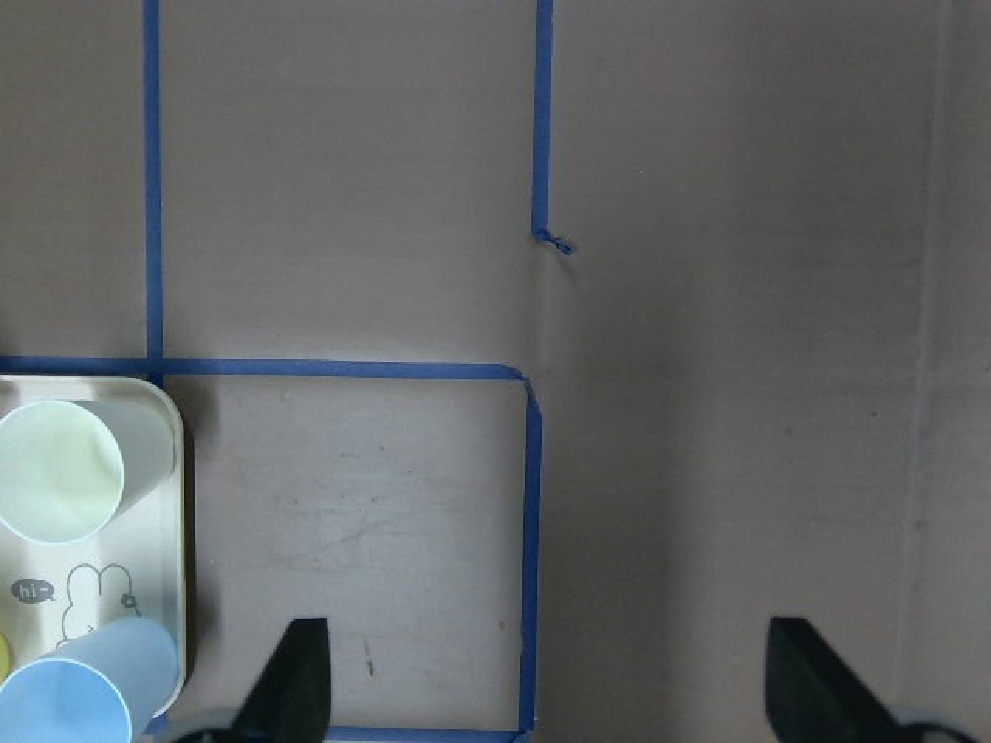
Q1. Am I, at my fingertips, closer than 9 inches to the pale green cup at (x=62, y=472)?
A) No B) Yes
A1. A) No

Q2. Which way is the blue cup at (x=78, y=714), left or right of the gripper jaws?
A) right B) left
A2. B) left

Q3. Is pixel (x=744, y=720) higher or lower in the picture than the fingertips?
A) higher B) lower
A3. B) lower

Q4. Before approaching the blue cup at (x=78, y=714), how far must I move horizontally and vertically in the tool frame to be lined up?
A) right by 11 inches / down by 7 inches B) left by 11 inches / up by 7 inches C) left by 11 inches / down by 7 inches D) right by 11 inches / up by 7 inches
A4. C) left by 11 inches / down by 7 inches

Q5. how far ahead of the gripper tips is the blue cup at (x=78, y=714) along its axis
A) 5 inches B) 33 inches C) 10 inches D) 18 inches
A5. C) 10 inches

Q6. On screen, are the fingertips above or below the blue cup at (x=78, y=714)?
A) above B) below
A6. A) above

